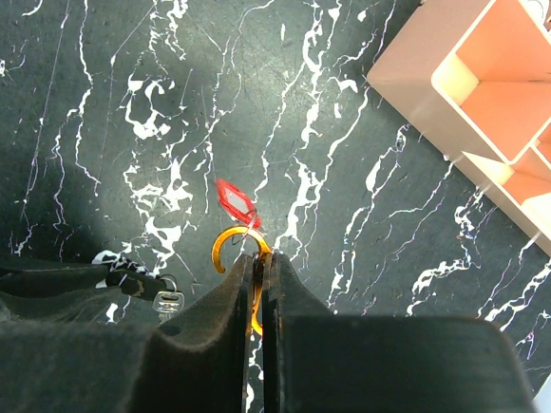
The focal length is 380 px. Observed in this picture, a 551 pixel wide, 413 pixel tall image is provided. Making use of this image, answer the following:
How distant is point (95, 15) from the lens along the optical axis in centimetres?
23.9

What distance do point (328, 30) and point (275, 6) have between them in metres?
0.041

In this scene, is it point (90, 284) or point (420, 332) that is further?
point (90, 284)

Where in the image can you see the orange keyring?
[217, 249]

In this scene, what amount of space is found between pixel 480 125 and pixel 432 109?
6.1cm

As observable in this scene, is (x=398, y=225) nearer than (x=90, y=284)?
No

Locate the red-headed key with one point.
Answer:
(236,200)

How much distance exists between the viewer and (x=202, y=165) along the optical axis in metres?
0.283

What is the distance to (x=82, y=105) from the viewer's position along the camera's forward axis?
254 millimetres

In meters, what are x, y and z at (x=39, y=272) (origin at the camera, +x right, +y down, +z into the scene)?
(-0.146, 0.041, 0.230)

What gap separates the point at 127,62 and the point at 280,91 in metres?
0.106

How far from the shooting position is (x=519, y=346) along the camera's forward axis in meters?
0.422

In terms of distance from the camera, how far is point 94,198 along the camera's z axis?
27.5cm

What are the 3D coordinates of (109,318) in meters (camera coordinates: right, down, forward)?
(-0.138, 0.093, 0.309)

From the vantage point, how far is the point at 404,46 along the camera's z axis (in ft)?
0.840

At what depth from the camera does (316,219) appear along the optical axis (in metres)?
0.316

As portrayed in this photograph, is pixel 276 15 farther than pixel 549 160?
No

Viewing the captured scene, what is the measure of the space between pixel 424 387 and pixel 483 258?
0.386 meters

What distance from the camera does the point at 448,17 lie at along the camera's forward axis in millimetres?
226
